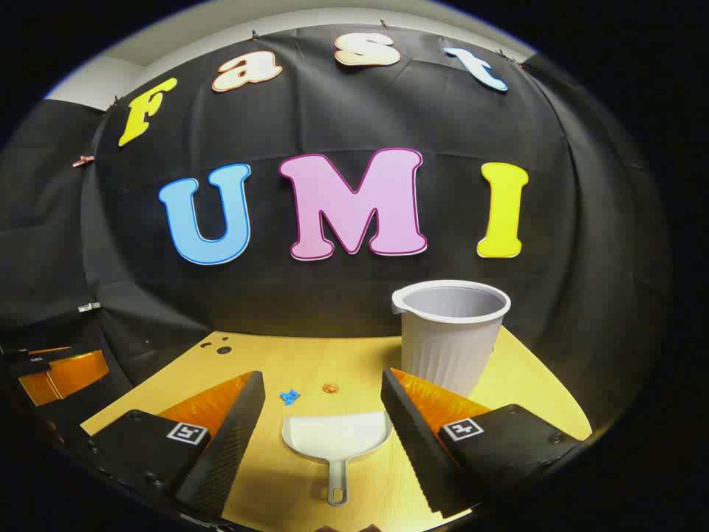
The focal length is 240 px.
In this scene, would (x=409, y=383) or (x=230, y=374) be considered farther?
(x=230, y=374)

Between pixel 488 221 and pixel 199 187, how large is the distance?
2.720 ft

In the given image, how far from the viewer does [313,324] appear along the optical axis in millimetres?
698

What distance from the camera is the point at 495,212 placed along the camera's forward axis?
0.572 meters

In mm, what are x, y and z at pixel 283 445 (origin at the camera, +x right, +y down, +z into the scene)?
(-113, 377, 301)

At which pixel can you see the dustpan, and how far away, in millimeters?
[337,442], 316 millimeters

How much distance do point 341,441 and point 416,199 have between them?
0.630m

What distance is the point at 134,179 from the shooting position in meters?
0.487

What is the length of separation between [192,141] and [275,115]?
26.3 cm

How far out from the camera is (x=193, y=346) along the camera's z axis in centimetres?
62.7

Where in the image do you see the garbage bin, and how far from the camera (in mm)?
[451,336], 341 mm

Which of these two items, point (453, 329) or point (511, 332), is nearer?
point (453, 329)

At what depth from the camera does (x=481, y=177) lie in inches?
21.54

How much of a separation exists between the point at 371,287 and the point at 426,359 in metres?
0.310

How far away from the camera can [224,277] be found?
637mm

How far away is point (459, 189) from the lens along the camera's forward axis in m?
0.561

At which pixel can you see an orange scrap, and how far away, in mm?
(330, 387), 476 mm

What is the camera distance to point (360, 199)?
1.865ft

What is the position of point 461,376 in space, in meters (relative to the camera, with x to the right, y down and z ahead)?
(0.204, 0.223, 0.358)

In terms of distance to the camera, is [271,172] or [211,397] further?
[271,172]
